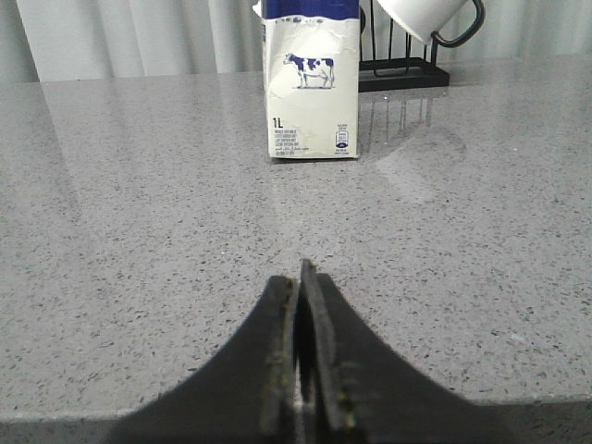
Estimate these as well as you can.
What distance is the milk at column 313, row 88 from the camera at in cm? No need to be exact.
35
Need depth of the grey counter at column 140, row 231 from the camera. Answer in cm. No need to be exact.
30
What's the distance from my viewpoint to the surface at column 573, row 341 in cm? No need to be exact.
19
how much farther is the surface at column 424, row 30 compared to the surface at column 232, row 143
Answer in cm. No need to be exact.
10
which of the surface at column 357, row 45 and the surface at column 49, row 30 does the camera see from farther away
surface at column 49, row 30
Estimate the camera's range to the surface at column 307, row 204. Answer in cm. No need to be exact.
32
